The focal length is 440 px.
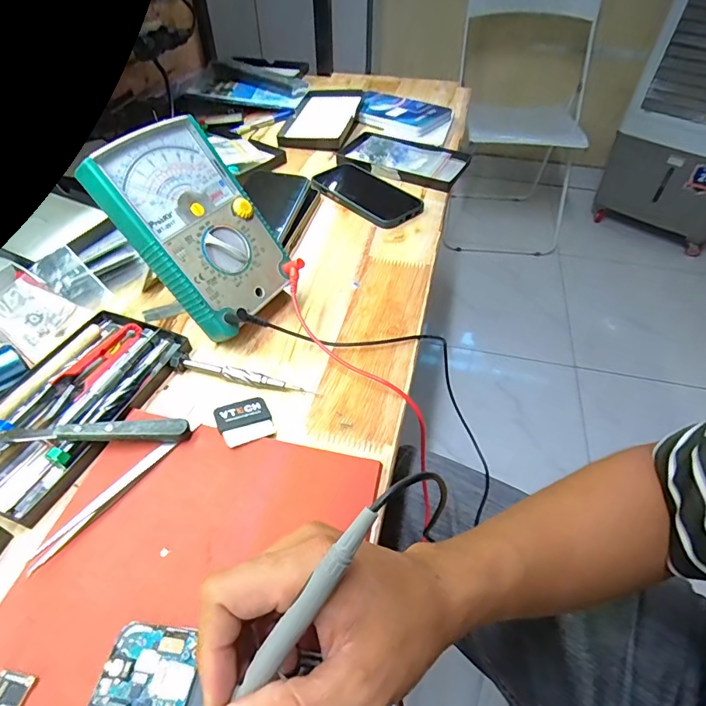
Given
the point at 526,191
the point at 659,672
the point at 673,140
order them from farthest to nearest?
1. the point at 526,191
2. the point at 673,140
3. the point at 659,672

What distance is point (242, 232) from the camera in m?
0.391

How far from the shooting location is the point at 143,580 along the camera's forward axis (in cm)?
25.6

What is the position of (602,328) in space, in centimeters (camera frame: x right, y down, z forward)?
(96.7, -9.5, 169.3)

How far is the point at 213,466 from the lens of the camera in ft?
0.993

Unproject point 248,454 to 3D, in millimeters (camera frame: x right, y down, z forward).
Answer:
(-73, 71, 307)

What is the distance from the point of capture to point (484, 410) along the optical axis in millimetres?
1256

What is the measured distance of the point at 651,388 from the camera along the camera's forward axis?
1.266 meters

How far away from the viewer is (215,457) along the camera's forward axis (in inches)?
12.06

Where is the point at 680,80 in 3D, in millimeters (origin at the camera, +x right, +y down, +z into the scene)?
(1114, -926, 1486)

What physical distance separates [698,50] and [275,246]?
5.898ft

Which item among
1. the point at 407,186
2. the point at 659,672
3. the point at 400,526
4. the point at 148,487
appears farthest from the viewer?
the point at 407,186

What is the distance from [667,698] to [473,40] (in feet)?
7.588

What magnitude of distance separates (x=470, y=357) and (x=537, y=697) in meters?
1.027

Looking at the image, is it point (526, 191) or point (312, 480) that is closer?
point (312, 480)

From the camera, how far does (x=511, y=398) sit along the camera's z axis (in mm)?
1292

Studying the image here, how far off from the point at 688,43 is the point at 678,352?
103.9 centimetres

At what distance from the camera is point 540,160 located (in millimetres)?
2091

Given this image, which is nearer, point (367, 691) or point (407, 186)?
point (367, 691)

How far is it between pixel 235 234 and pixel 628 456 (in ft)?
1.202

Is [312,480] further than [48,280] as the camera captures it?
No

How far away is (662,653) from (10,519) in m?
0.504

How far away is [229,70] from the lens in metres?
0.868
